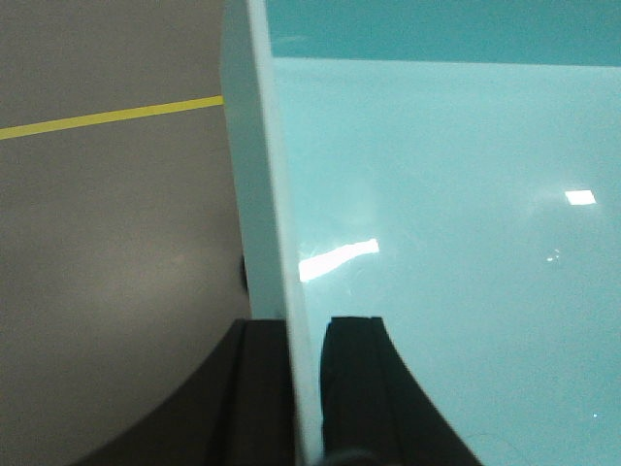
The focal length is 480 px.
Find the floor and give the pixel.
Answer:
[98, 244]

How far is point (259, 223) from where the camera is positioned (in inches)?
5.22

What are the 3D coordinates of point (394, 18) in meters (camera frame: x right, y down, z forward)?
(0.041, -0.084, 0.210)

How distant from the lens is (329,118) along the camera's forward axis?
0.717 ft

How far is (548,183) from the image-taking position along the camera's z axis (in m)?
0.250

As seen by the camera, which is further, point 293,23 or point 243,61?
point 293,23

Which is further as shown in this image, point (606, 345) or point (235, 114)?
point (606, 345)

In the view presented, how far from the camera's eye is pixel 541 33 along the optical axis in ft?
0.790

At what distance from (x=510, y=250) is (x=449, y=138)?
61 mm

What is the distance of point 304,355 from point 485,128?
189 mm

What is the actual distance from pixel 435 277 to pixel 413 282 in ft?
0.038

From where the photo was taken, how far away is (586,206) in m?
0.259

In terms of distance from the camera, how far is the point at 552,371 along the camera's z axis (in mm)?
216

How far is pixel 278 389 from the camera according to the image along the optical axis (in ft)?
0.281

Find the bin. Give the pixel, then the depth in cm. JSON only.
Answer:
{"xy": [437, 244], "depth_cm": 21.9}

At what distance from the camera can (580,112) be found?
28.4cm

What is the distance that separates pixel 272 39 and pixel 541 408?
0.195m

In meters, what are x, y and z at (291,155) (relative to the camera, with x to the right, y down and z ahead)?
(-0.003, -0.025, 0.214)
